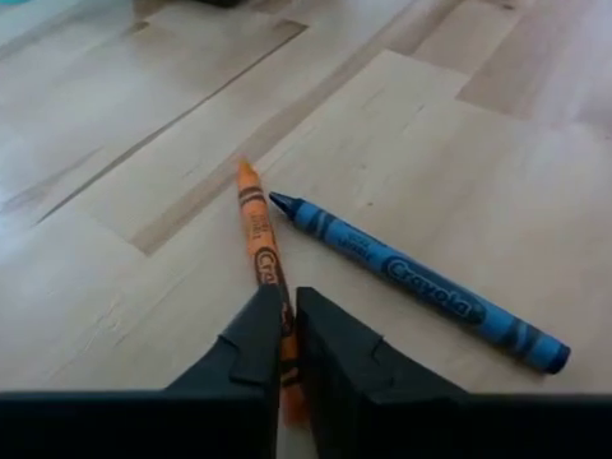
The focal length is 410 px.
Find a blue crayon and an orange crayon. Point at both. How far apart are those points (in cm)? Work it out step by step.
Blue crayon: pixel (476, 313), depth ≈ 9.8 cm
Orange crayon: pixel (262, 244), depth ≈ 11.8 cm
Difference across the image ≈ 5.3 cm
Depth difference = 11.8 − 9.8 = 2.0 cm
Distance = √(difference across the image² + depth difference²) = √(5.3² + 2.0²) = 5.7 cm
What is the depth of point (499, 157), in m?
0.14
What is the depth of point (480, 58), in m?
0.17
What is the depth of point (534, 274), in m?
0.11
